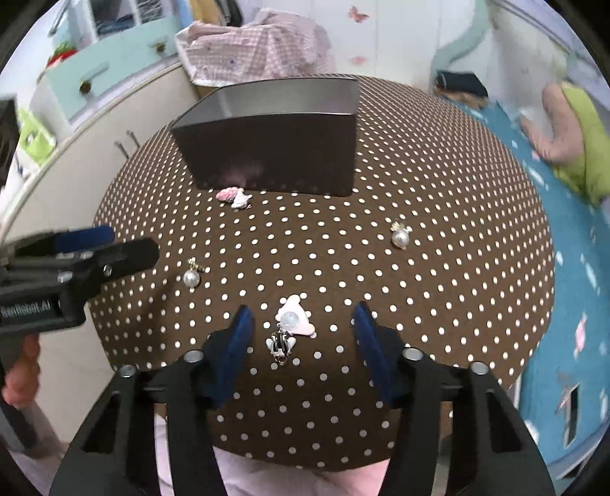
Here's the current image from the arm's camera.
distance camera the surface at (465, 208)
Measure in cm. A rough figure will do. The camera is 16 cm from the surface at (465, 208).
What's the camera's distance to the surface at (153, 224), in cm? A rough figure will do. Close to 19 cm.
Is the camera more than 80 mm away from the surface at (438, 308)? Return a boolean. true
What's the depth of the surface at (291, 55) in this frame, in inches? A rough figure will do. The camera is 30 in from the surface at (291, 55).
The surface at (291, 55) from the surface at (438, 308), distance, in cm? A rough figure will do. The distance is about 111 cm.
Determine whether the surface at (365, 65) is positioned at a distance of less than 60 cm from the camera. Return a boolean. false
